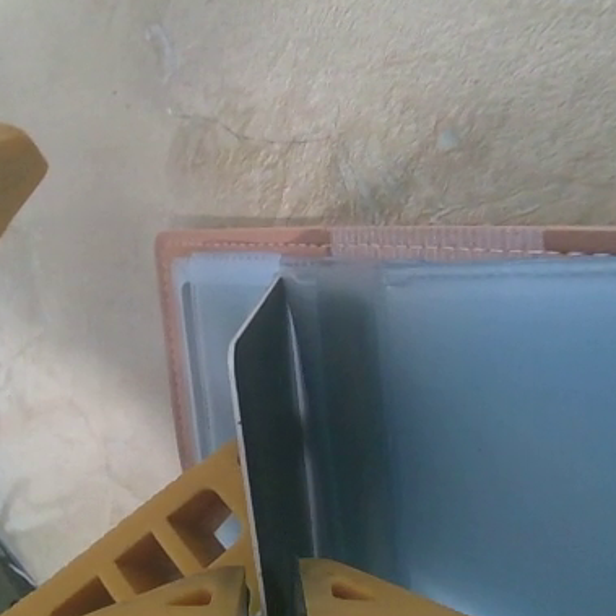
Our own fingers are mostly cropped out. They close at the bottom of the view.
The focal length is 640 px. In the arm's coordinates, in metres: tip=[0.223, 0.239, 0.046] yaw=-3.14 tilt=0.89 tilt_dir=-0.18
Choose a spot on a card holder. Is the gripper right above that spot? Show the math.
Card holder: pixel (533, 462)
Where the gripper would land: (277, 589)
Gap right in the image ≈ 0.019 m
Gap up in the image ≈ 0.017 m
Image right, in the arm's axes = (cos(yaw), sin(yaw)) = (cos(-3.14), sin(-3.14)) = (-1.000, -0.002)
Image up, in the arm's axes = (-sin(yaw), cos(yaw)) = (0.002, -1.000)
Move = gap right × image right + gap up × image up = 0.019 × (-1.000, -0.002) + 0.017 × (0.002, -1.000) = (-0.019, -0.017) m
Goal = tip + move = (0.223, 0.239) + (-0.019, -0.017) = (0.204, 0.222) m
Distance to move = √((-0.019)² + (-0.017)²) = 0.025 m
Lined up (within 0.02 m)? 0.025 ≥ 0.02, so no
